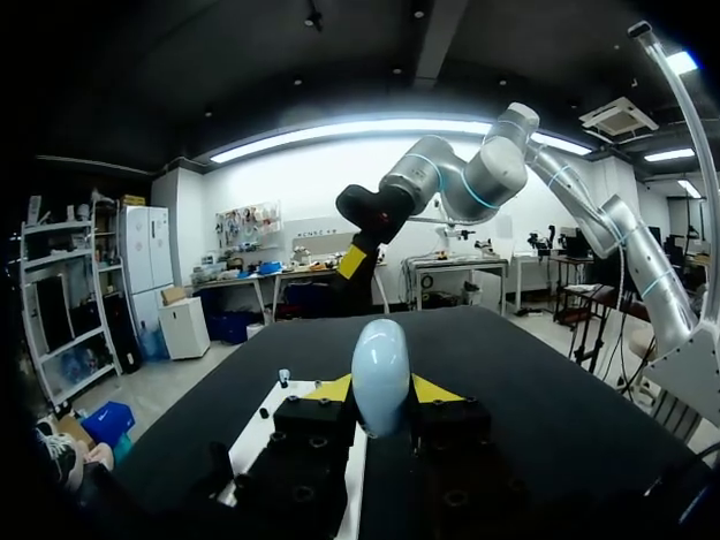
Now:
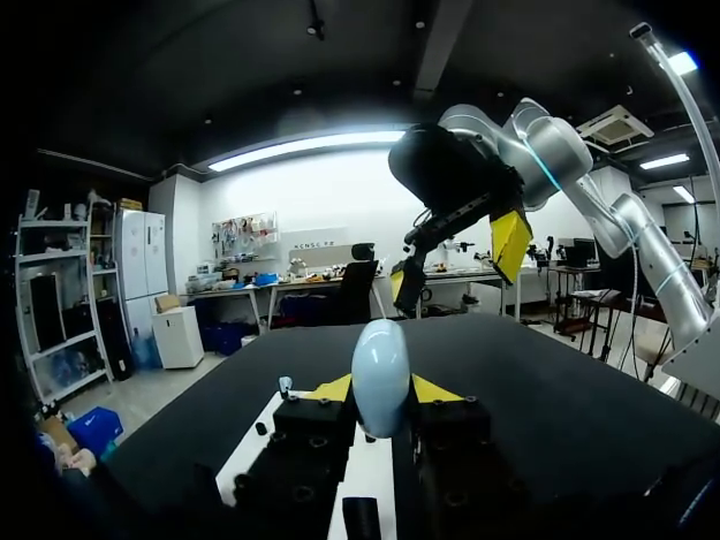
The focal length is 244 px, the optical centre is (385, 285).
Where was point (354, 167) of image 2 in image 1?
[355, 155]
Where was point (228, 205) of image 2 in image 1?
[231, 195]
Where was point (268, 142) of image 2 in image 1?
[270, 132]
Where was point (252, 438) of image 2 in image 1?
[258, 424]
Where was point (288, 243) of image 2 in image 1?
[291, 231]
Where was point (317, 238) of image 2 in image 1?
[320, 226]
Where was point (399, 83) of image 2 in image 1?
[399, 71]
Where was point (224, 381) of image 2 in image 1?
[233, 374]
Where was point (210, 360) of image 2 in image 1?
[216, 350]
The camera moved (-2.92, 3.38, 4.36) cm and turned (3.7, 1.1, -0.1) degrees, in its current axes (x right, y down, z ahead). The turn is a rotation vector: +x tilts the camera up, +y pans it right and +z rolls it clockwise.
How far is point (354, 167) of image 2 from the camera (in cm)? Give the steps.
Same point in image 1: (355, 155)
Lens distortion: too large to triangulate
Depth ≈ 298.3 cm
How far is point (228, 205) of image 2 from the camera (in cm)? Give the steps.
Same point in image 1: (231, 195)
Lens distortion: too large to triangulate
Depth ≈ 294.2 cm
